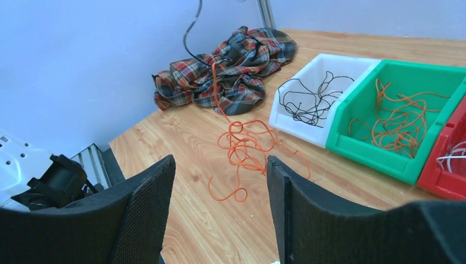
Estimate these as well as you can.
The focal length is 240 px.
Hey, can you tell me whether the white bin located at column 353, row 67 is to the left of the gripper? No.
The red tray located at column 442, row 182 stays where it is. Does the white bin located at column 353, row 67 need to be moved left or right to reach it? right
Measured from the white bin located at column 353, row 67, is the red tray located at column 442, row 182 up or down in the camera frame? down
